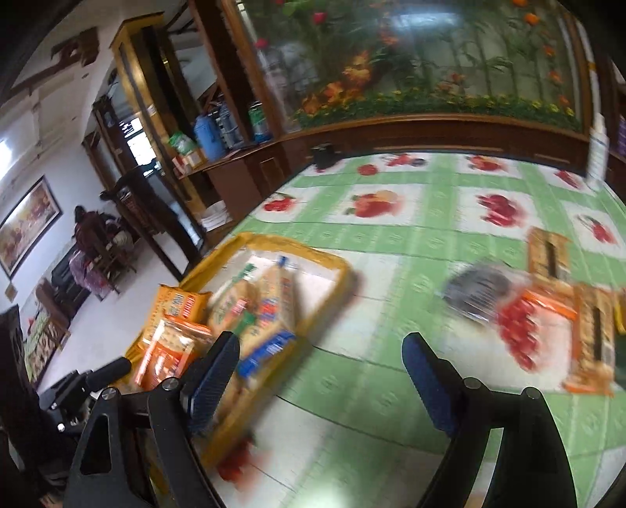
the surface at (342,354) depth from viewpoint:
0.202 metres
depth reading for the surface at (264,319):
0.203 metres
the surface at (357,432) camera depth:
0.148 metres
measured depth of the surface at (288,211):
0.436 metres
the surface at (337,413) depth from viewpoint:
0.164 metres
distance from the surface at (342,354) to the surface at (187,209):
1.160 metres
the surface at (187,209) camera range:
1.058 metres
